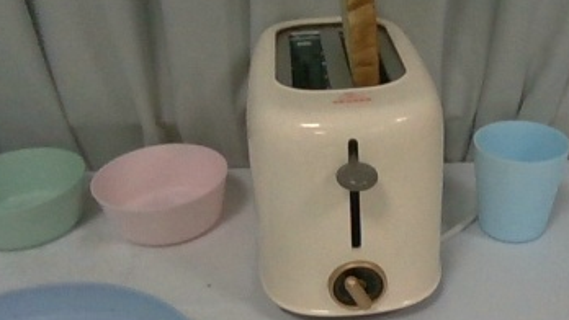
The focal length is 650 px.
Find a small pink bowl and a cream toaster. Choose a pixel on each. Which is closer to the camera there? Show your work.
Small pink bowl: at (159, 191), depth ~ 62.6 cm
Cream toaster: at (344, 155), depth ~ 40.0 cm
Compare the depths: 40.0 < 62.6
Answer: cream toaster
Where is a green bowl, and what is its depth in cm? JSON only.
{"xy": [43, 180], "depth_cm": 62.9}
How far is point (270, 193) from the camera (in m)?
0.425
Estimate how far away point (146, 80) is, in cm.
60.2
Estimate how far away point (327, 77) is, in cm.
46.1
